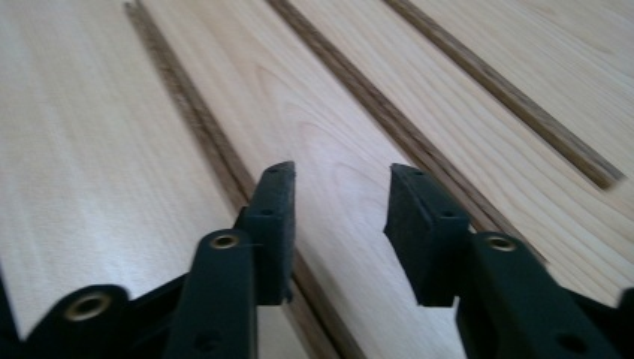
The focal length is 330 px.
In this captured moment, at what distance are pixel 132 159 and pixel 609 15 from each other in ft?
1.149

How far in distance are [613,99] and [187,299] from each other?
10.67 inches

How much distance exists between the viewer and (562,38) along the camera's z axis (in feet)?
0.760

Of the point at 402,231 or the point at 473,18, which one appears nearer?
the point at 402,231

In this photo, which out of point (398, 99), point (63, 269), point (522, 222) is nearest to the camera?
point (63, 269)

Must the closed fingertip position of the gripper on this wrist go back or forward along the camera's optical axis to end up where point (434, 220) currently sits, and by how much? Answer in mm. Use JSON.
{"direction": "back", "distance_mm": 38}

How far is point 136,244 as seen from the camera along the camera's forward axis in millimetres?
135

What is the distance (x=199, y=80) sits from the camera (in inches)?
7.10

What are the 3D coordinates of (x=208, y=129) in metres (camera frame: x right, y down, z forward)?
(-0.055, -0.026, 0.165)

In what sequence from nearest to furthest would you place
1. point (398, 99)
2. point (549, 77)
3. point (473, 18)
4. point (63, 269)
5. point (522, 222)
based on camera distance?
point (63, 269) → point (522, 222) → point (398, 99) → point (549, 77) → point (473, 18)

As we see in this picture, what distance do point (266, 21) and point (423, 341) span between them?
0.656ft

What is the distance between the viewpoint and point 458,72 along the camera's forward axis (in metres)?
0.203

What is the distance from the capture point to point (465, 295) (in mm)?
72

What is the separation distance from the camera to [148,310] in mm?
63

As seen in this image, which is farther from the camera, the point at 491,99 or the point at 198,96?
the point at 491,99

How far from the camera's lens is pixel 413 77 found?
19.7 cm

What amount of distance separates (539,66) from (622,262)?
0.427ft

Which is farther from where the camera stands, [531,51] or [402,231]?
[531,51]

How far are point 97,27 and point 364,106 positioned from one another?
6.49 inches

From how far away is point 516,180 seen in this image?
0.554ft

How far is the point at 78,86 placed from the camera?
170mm

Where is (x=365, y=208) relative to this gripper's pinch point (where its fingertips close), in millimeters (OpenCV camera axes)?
(14, 5, 40)

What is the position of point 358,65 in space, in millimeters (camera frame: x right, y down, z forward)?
(26, -70, 198)

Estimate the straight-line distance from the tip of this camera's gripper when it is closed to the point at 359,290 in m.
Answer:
0.045

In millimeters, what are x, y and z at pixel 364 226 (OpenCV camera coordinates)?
(22, 21, 148)

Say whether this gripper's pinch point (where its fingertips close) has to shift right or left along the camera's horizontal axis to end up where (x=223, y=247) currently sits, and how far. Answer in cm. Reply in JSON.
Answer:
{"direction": "left", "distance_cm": 2.9}

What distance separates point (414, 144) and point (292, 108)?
68 mm
